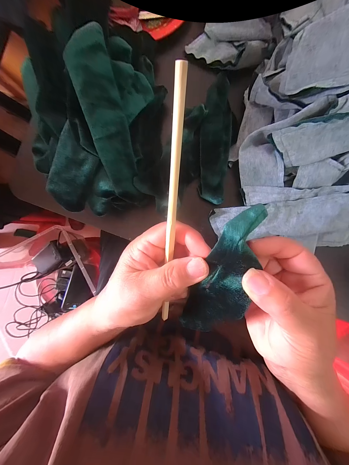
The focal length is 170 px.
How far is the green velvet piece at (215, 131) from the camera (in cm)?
23.3
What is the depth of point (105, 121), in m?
0.175
